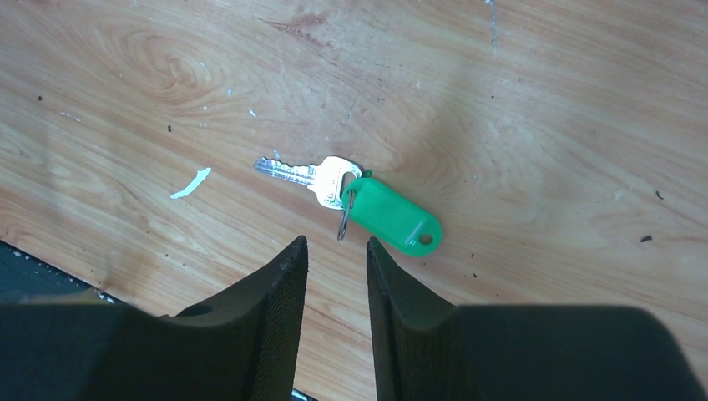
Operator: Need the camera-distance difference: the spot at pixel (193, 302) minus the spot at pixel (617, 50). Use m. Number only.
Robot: 0.103
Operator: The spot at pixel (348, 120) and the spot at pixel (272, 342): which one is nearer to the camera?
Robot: spot at pixel (272, 342)
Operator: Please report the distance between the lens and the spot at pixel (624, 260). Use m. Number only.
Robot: 0.145
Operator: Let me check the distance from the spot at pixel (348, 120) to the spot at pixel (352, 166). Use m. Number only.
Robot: 0.020
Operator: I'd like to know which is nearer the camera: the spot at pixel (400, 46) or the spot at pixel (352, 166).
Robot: spot at pixel (400, 46)
